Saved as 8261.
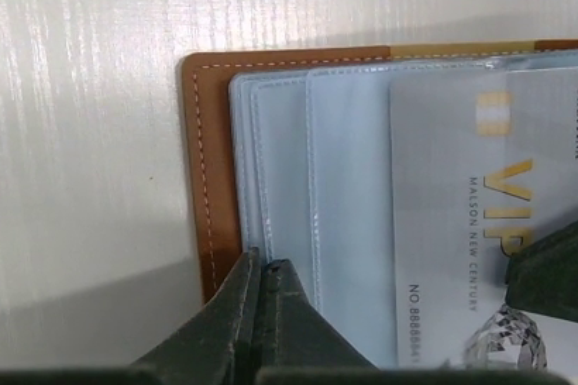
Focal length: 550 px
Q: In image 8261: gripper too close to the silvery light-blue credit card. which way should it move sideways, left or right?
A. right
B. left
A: B
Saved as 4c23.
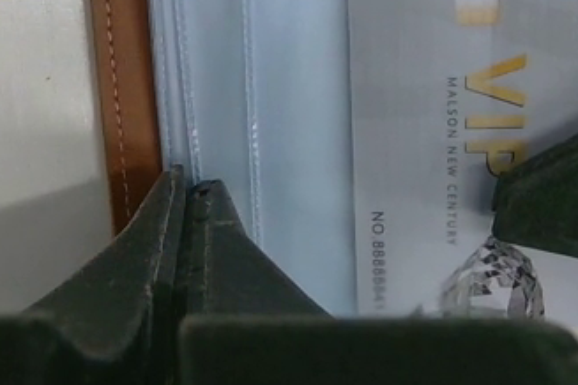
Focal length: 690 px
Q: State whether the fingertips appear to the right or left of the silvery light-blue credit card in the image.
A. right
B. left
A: B
